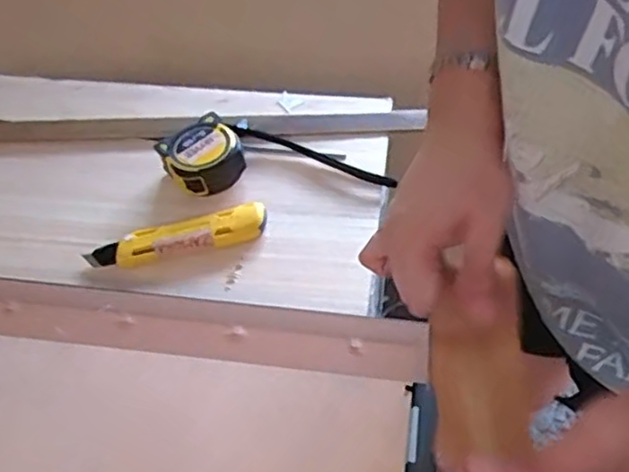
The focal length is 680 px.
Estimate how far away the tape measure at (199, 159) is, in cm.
60.8
